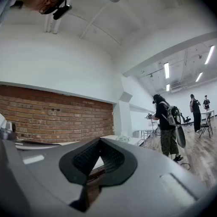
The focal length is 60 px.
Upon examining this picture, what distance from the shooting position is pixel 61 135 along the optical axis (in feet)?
2.157

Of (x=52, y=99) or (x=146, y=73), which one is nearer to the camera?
(x=52, y=99)

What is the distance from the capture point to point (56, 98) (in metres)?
0.687

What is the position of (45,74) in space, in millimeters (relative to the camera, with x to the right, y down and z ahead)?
(-760, -426, 513)

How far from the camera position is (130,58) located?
1.270m

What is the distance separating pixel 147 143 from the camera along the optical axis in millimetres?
2319

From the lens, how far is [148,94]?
3.807 metres

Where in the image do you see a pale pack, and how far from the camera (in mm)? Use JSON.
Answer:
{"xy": [123, 138], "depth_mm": 743}

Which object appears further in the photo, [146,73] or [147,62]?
[146,73]

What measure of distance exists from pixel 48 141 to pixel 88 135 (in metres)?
0.567

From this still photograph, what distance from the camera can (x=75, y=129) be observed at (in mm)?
798

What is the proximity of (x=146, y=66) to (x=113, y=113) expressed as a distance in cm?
129.9

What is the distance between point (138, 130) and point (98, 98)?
1351 mm

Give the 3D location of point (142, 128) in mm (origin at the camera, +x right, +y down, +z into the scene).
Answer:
(1437, 821, 2505)

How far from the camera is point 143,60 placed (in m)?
1.036

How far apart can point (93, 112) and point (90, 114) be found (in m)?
0.064

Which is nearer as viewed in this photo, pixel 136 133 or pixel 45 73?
pixel 45 73

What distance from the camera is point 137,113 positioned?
93.65 inches
